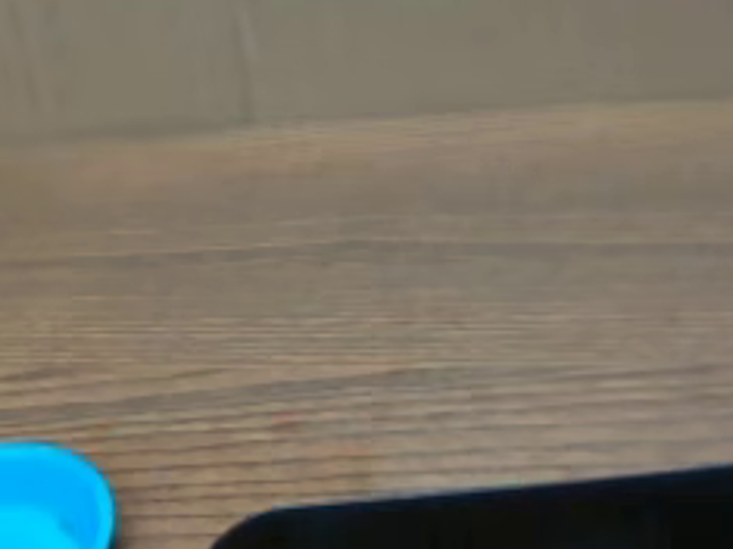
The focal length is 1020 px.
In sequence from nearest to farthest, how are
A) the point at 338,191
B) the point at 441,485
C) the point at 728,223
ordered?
the point at 441,485
the point at 728,223
the point at 338,191

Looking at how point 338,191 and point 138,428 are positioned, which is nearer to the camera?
point 138,428

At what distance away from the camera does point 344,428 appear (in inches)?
15.26

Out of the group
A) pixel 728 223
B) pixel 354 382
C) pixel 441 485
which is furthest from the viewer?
pixel 728 223

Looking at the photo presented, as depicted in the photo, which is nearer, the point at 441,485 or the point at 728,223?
the point at 441,485

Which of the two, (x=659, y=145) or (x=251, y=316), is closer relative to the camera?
(x=251, y=316)

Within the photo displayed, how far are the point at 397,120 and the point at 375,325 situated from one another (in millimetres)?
216

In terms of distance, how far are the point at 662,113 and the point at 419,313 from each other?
23.3 cm

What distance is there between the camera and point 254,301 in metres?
0.47

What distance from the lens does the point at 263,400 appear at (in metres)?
0.41

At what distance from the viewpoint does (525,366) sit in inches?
16.11

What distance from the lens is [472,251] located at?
486 millimetres

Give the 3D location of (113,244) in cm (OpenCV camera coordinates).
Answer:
(-13.4, -1.6, 52.7)

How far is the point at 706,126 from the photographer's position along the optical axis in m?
0.57

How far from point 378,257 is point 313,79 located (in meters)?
0.18

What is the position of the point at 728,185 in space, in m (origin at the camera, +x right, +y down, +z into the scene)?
(0.176, -0.045, 0.514)

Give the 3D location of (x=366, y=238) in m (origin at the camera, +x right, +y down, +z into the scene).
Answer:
(-0.001, -0.019, 0.507)

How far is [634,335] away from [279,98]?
0.30 metres

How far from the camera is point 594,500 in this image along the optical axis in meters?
0.30

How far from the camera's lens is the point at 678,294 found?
441mm

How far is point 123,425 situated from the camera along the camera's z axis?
400mm

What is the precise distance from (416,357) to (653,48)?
0.921 ft

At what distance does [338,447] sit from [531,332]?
100 mm
